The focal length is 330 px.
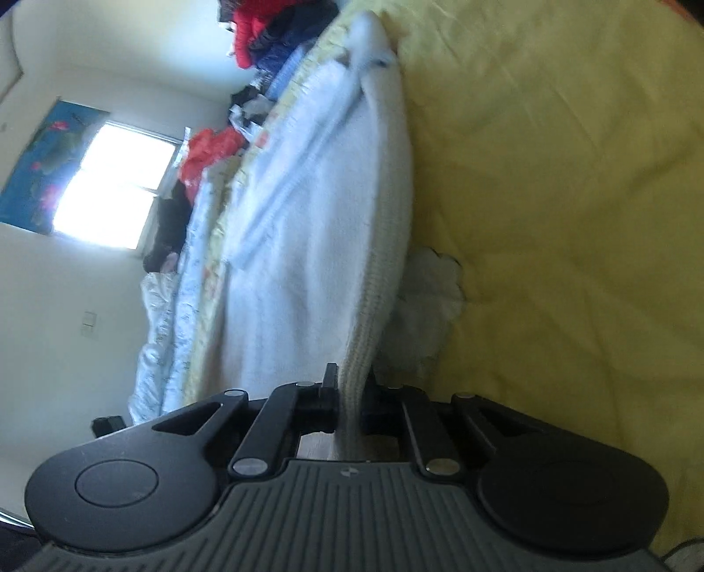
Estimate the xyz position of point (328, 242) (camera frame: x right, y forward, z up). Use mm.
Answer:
(-16, 253, 40)

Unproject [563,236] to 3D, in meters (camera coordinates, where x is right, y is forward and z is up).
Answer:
(0.081, 0.103, 0.022)

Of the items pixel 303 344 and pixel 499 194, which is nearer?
pixel 499 194

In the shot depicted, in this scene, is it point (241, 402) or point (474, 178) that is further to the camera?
point (474, 178)

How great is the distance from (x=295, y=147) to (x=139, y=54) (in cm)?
297.5

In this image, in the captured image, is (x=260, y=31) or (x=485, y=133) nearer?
(x=485, y=133)

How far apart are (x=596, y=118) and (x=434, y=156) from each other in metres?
0.100

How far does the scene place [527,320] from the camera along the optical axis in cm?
11.2

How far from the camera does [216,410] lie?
78 millimetres

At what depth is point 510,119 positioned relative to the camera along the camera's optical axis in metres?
0.132

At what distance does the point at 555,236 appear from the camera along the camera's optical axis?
0.107 metres

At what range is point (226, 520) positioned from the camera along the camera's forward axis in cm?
4.1

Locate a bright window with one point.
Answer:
(110, 185)

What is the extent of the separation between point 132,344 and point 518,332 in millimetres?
2426

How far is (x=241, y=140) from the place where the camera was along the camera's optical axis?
3.338 ft

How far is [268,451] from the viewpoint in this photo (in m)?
0.061

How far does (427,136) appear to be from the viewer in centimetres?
18.5

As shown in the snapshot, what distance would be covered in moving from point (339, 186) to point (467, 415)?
8.89 inches
